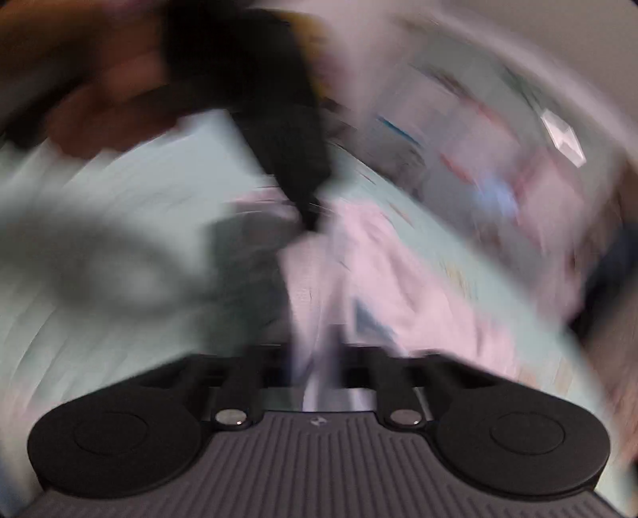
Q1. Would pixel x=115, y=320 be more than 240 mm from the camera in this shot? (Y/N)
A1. N

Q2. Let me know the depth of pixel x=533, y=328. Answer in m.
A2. Roughly 0.593 m.

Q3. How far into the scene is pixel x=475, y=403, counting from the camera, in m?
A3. The depth is 0.056 m.

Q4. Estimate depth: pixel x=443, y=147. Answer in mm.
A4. 2159 mm or so.

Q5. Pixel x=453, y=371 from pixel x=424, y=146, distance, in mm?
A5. Best guess: 2511 mm.

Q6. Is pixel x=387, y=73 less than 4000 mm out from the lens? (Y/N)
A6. Y

